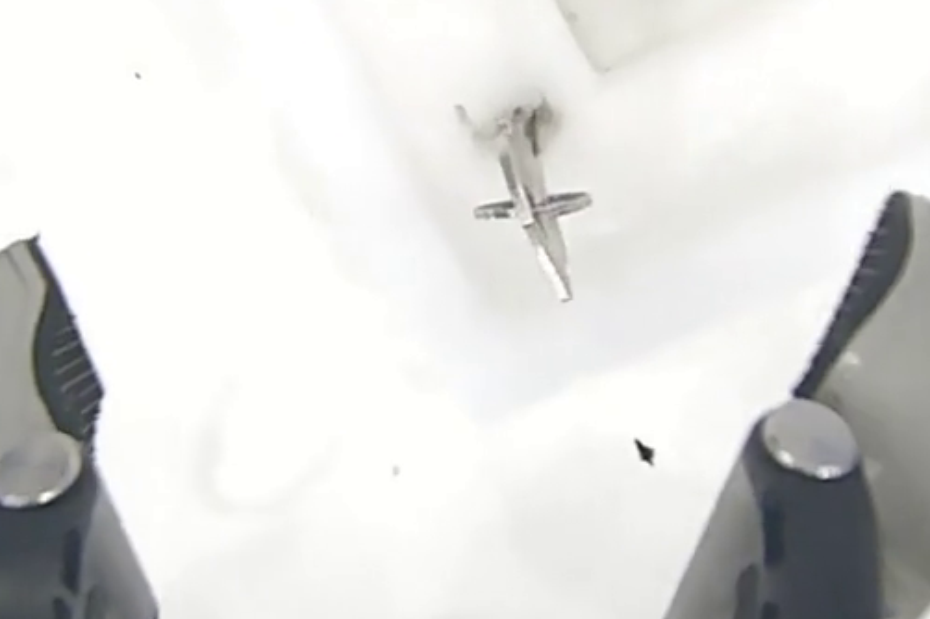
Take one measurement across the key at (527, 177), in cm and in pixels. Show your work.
Actual size: about 3.2 cm
Edges: (515, 106), (544, 276)
Size in pixels = sqrt((544 - 515)^2 + (276 - 106)^2) = 172 px
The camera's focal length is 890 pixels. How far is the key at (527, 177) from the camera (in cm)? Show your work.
Distance = focal length * actual size / size in pixels = 890 * 3.2 / 172 = 16.6 cm
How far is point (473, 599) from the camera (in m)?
0.239
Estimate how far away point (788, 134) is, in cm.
15.5
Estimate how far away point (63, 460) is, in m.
0.088
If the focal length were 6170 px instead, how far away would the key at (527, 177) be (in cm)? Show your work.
Distance = focal length * actual size / size in pixels = 6170 * 3.2 / 172 = 114.8 cm
